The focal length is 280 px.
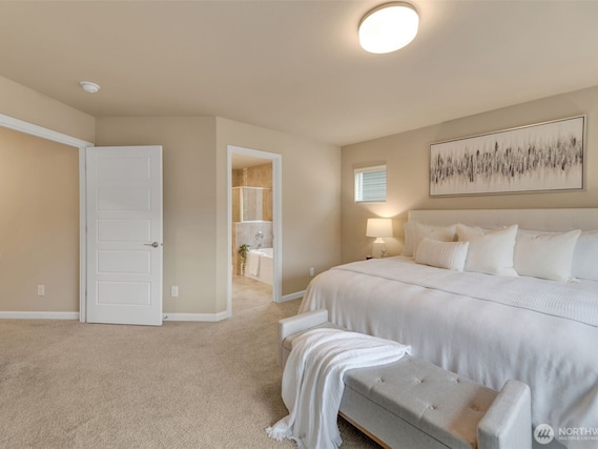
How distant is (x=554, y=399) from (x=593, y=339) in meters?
0.32

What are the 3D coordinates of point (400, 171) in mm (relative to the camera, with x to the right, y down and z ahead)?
(1434, -738, 4042)

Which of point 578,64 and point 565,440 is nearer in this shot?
point 565,440

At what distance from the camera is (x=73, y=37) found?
182 cm

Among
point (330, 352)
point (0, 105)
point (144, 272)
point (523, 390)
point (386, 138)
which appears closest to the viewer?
point (523, 390)

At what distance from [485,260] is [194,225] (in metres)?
2.99

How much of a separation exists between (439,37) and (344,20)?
2.19 feet

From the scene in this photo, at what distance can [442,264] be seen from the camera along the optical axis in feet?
8.70

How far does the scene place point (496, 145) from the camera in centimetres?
319

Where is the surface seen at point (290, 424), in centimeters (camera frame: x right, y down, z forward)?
(-5, 112, 159)

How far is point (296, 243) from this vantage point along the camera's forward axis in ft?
14.0

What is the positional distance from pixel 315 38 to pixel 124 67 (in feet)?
4.95

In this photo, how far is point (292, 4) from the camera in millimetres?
1553

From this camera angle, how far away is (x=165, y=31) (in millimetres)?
1772

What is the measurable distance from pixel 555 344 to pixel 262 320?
8.78ft

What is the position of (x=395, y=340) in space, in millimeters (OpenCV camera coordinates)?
(625, 752, 1856)

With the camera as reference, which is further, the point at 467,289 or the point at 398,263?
the point at 398,263

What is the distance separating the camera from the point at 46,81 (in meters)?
2.39

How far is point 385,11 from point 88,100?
282cm

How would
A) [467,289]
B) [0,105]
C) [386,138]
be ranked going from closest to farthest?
[467,289], [0,105], [386,138]

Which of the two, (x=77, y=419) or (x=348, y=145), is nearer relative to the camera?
(x=77, y=419)

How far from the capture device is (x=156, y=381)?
2084 mm

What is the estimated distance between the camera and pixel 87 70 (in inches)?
87.8
